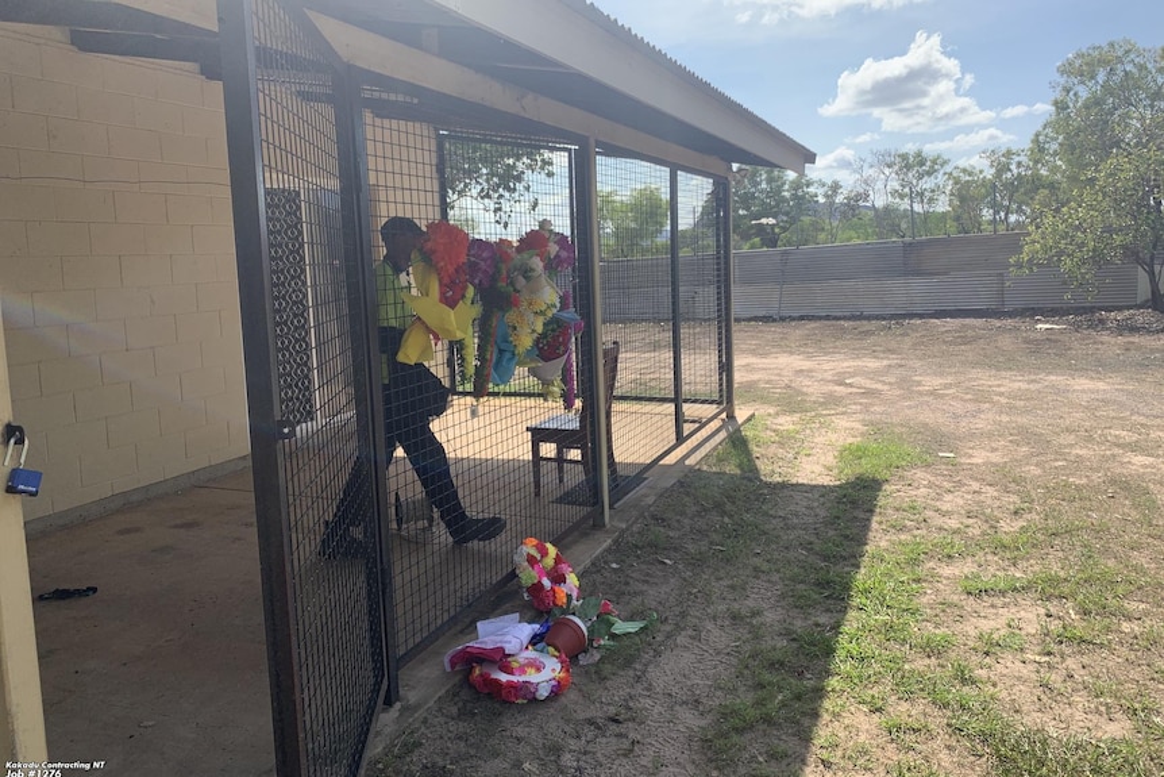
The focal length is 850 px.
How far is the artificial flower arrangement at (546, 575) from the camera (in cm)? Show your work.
Opposite edges: (546, 541), (546, 612)
Physical span ≈ 32.0 cm
Apparent span = 612 - 541 = 71 px
Depth = focal length · physical span / apparent span = 850 · 32.0 / 71 = 383.1 cm
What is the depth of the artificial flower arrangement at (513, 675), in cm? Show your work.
Opposite edges: (469, 682), (571, 671)
Physical span ≈ 38.3 cm
Apparent span = √((571 - 469)² + (682 - 671)²) = 103 px
Depth = focal length · physical span / apparent span = 850 · 38.3 / 103 = 316.1 cm
